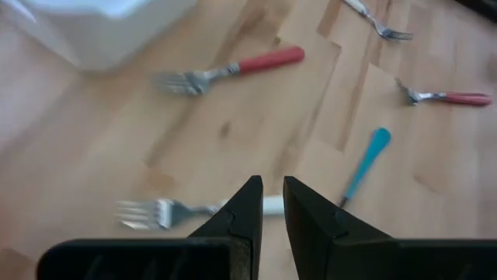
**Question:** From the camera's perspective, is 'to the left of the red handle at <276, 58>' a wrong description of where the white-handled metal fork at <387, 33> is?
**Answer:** yes

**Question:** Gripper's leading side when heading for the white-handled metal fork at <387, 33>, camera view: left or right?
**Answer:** right

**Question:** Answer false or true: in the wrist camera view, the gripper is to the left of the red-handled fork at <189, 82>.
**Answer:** false

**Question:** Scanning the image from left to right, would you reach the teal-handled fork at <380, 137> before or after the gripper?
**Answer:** after

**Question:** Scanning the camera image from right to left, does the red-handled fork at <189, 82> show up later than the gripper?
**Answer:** yes

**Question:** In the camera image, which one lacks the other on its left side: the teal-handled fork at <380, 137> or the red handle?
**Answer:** the red handle

